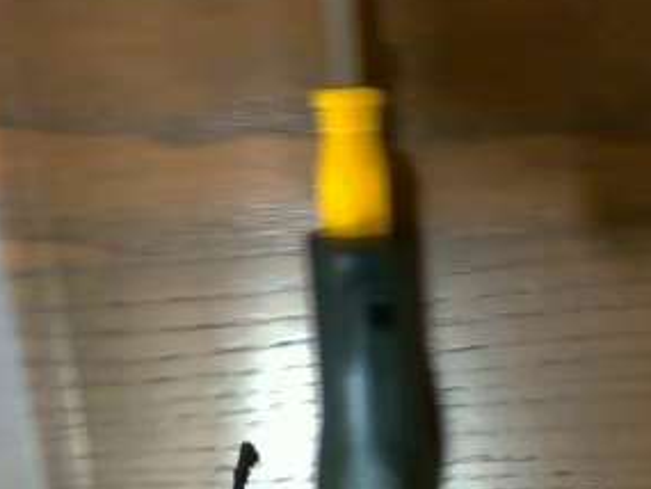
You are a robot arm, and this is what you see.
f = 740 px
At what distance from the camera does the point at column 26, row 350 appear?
6.1 inches

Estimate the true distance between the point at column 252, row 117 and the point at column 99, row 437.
2.9 inches

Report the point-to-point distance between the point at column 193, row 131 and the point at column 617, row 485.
4.2 inches

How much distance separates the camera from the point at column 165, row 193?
5.5 inches

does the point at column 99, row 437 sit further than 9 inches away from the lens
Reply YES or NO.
NO

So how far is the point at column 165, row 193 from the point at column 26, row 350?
1.8 inches

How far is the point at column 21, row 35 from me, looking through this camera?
5.4 inches

